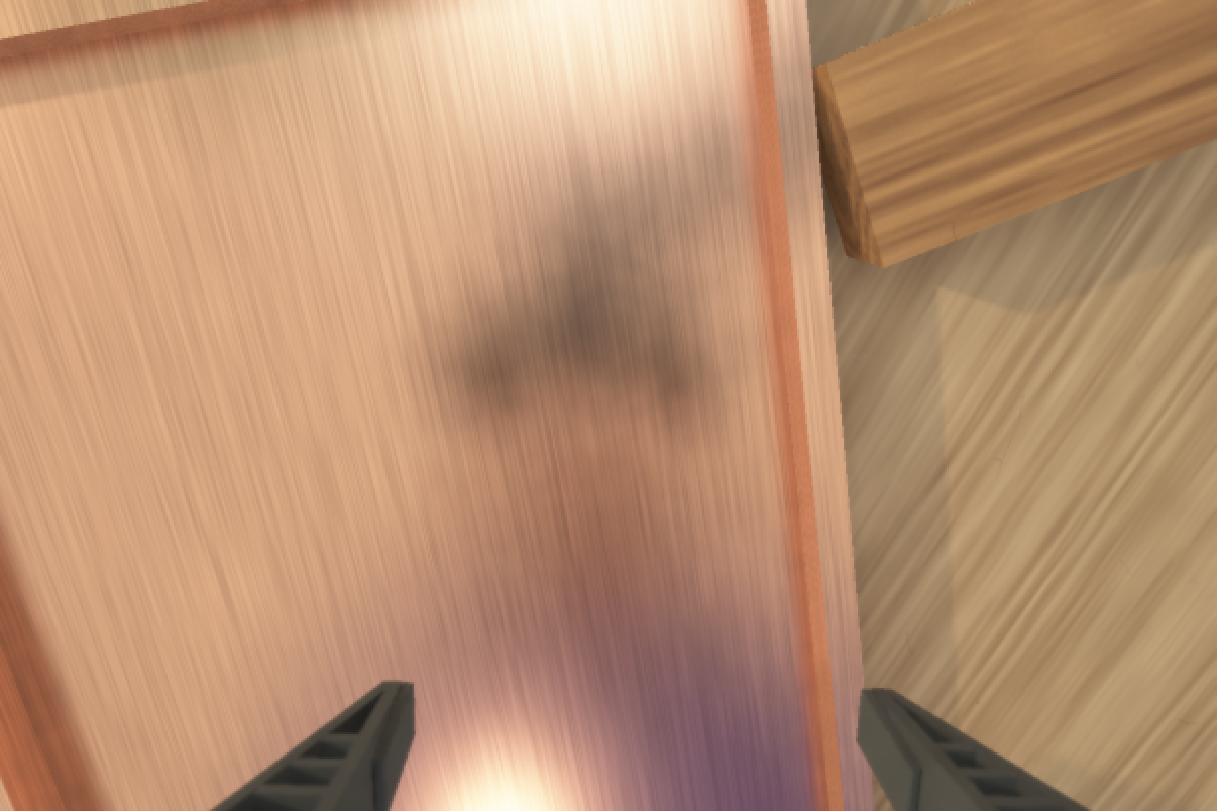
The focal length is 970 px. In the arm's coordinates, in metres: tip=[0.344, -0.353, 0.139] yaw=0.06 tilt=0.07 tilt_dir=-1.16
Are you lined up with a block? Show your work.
Block: pixel (1006, 113)
Where the gripper would land: (606, 509)
Gap right in the image ≈ 0.077 m
Gap up in the image ≈ 0.095 m
Image right, in the arm's axes = (cos(yaw), sin(yaw)) = (cos(0.06), sin(0.06)) = (0.998, 0.060)
Image up, in the arm's axes = (-sin(yaw), cos(yaw)) = (-0.060, 0.998)
Move = gap right · image right + gap up · image up = 0.077 · (0.998, 0.060) + 0.095 · (-0.060, 0.998) = (0.071, 0.099) m
Target = tip + move = (0.344, -0.353) + (0.071, 0.099) = (0.415, -0.254) m
Distance to move = √(0.071² + 0.099²) = 0.122 m
Lined up (within 0.02 m)? 0.122 ≥ 0.02, so no
